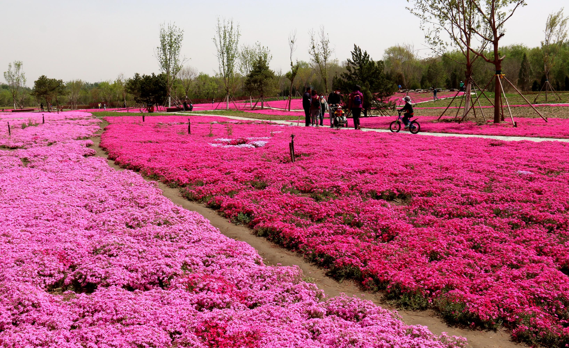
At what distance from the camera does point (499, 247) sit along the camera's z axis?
622 centimetres

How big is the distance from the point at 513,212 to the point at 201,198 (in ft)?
23.5

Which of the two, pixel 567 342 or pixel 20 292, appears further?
pixel 20 292

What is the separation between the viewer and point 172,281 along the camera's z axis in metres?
5.42

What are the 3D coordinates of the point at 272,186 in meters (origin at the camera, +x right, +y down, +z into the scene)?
(-0.33, 0.34, 10.32)

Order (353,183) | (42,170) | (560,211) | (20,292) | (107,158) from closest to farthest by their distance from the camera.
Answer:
(20,292) → (560,211) → (353,183) → (42,170) → (107,158)

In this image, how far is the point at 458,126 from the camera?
22.4 m

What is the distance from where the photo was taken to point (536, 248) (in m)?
6.23

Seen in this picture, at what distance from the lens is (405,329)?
14.0ft

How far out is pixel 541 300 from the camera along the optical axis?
476 cm

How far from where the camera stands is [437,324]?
4.59 metres

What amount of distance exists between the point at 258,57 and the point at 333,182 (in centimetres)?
5690

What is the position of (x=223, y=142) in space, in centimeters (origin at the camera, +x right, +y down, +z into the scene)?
(-296, -155, 1827)

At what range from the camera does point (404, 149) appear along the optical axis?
1468 cm

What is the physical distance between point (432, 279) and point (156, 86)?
2321 inches

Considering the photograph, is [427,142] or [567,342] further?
[427,142]

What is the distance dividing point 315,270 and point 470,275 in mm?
2312

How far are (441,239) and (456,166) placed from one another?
18.5ft

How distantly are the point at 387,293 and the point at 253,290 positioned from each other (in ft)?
6.16

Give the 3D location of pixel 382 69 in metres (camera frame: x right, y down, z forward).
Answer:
(8.25, -8.85, 31.58)

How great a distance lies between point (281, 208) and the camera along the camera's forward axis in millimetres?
8641

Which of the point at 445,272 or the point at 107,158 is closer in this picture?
the point at 445,272

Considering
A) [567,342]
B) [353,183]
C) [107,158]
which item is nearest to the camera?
[567,342]
